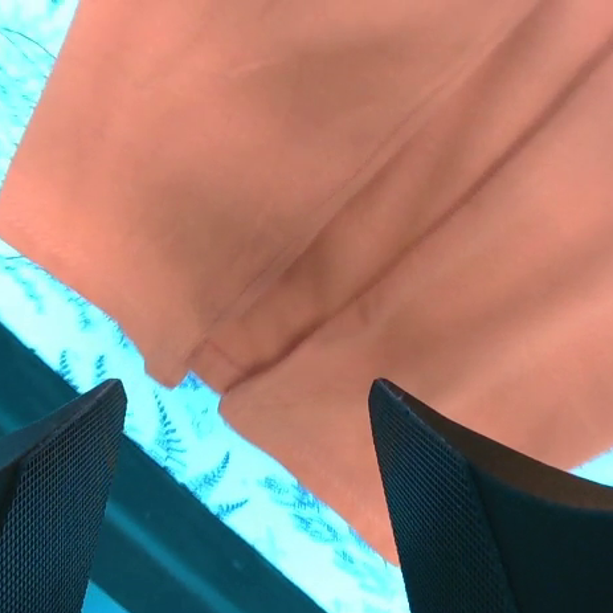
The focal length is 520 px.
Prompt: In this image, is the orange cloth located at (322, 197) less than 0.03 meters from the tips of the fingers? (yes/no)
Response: No.

